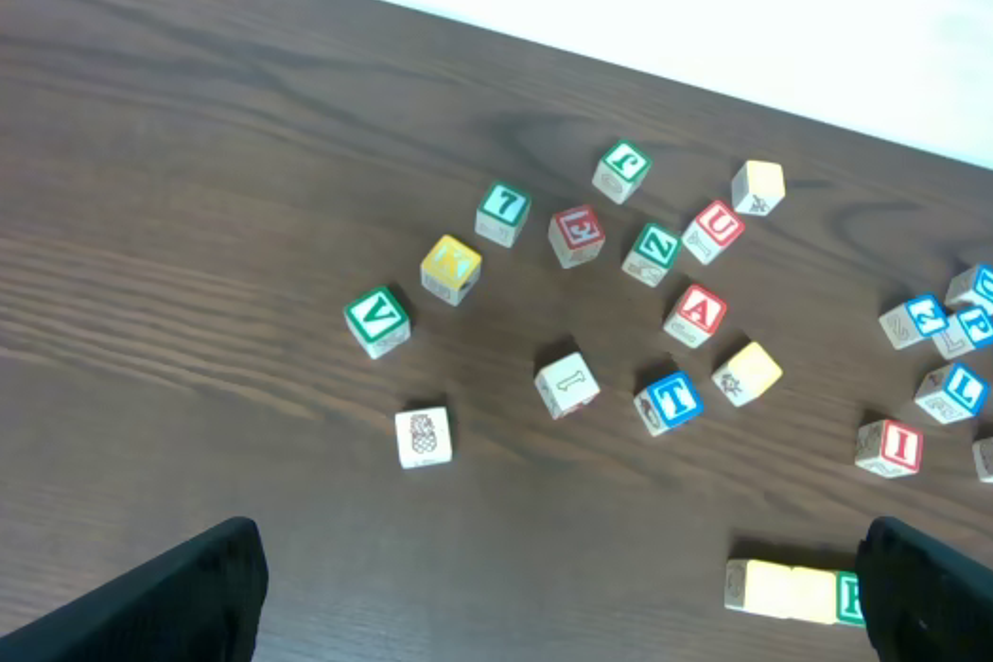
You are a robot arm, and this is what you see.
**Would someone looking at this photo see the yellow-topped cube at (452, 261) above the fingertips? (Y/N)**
Y

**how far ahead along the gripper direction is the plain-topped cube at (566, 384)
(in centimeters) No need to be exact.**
27 cm

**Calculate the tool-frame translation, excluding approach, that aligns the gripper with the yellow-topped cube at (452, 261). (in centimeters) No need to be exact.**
7 cm to the left, 6 cm down

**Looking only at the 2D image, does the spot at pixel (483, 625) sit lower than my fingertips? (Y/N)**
Y

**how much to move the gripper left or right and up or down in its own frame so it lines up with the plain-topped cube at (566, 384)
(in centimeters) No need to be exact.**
1 cm to the right, 13 cm down

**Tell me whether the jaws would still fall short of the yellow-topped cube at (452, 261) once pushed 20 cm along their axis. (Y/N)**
Y

